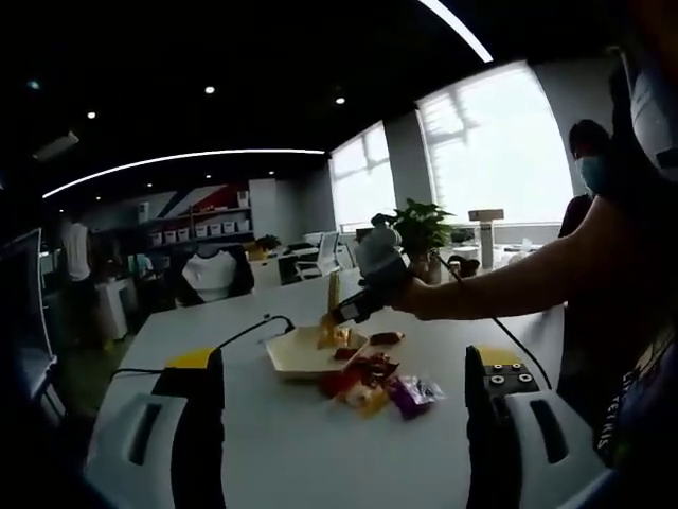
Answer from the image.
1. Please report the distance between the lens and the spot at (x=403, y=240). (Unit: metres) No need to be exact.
I'd say 0.94 metres.
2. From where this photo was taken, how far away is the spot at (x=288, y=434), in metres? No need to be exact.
About 0.22 metres.
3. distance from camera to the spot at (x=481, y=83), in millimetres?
About 1574 millimetres from the camera.
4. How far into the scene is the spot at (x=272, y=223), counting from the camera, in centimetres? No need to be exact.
The spot at (x=272, y=223) sits about 488 centimetres away.
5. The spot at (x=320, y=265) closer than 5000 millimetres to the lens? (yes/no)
Yes
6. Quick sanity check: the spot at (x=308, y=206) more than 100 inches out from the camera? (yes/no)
Yes
